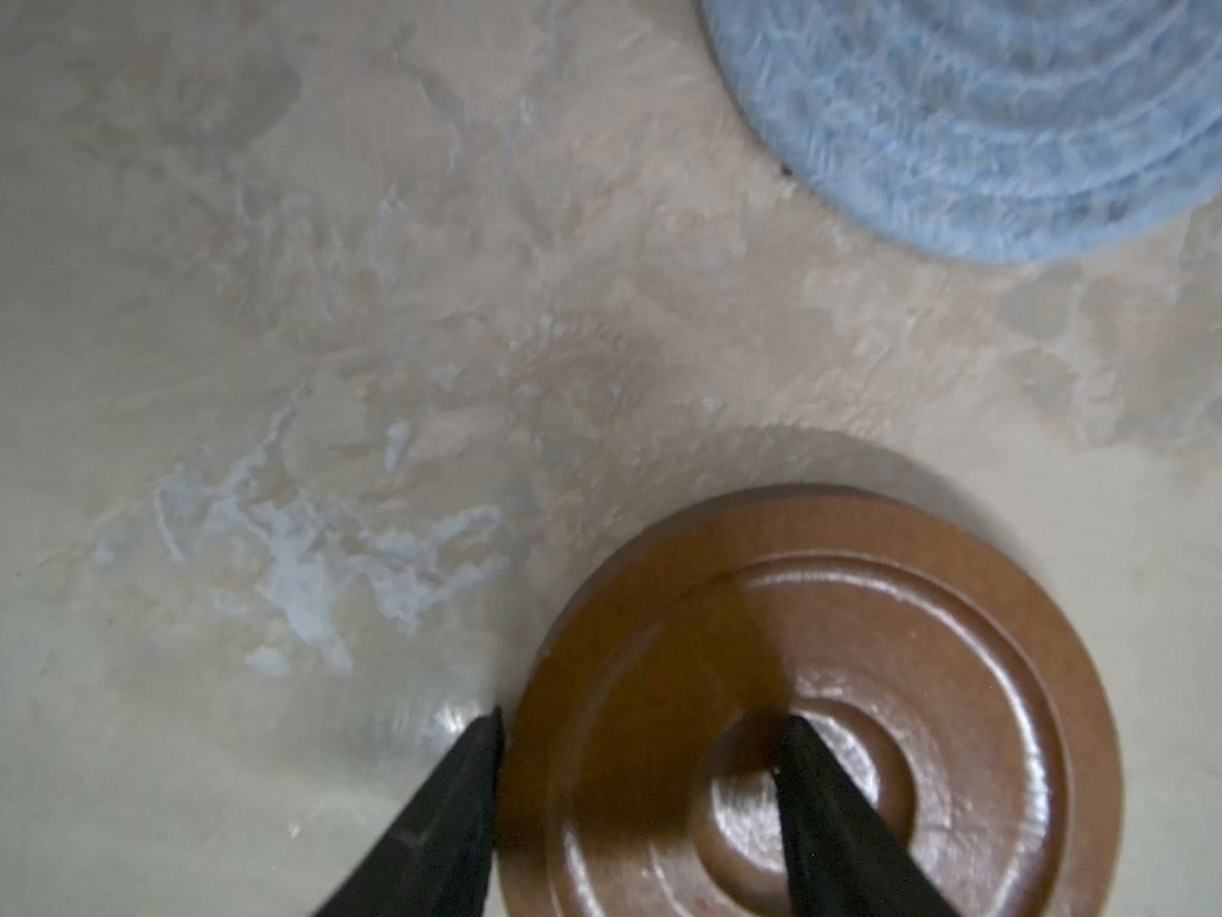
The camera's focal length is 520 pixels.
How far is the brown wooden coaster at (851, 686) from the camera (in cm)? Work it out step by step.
Physical span ≈ 10.0 cm
Edge pixels: (519, 708), (1109, 708)
Span in the image = 1109 - 519 = 590 px
Depth = focal length × physical span / span in the image = 520 × 10.0 / 590 = 8.8 cm
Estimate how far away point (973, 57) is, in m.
0.09
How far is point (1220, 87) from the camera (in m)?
0.09
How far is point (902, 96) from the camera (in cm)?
8.7
